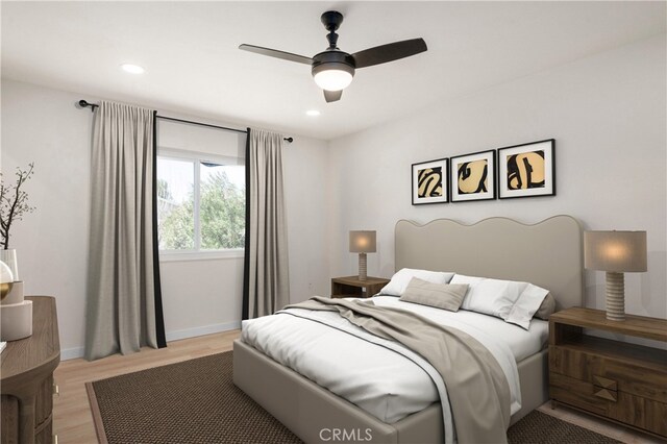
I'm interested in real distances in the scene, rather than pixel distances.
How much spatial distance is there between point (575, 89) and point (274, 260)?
357cm

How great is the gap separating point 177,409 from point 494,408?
2.03 m

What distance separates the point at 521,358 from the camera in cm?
249

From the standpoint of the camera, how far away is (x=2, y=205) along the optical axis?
10.8ft

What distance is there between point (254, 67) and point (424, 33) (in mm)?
1361

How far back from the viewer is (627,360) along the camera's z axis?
91.7 inches

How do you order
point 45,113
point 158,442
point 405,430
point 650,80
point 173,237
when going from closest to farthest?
point 405,430 < point 158,442 < point 650,80 < point 45,113 < point 173,237

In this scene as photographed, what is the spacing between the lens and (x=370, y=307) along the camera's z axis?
284 cm

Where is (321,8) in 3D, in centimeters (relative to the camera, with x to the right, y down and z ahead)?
(-7, -128, 228)

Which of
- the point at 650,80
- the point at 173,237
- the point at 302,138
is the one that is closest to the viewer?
the point at 650,80

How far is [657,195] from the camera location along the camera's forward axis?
2645mm

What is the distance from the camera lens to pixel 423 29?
2.54 metres

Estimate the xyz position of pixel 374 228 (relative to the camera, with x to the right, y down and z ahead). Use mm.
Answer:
(525, 86, 4840)

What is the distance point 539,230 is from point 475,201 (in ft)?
2.32

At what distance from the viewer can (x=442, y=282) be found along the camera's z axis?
348cm

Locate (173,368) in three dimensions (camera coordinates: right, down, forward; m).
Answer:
(-1.42, 1.30, 3.36)

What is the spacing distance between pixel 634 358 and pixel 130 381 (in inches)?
142

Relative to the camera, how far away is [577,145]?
303cm

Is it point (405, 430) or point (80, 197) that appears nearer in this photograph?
point (405, 430)

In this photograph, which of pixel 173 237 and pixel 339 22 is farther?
pixel 173 237

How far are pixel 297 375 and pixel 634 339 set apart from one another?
2406 millimetres

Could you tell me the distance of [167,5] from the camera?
88.7 inches

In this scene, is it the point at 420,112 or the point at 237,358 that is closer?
the point at 237,358
